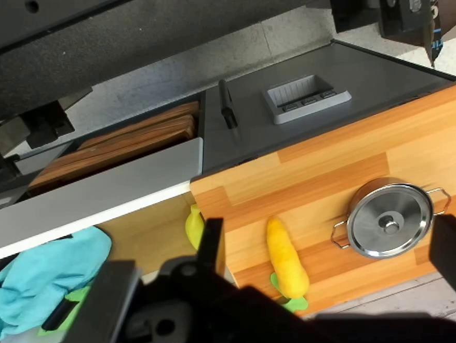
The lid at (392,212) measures 10.0 centimetres across.
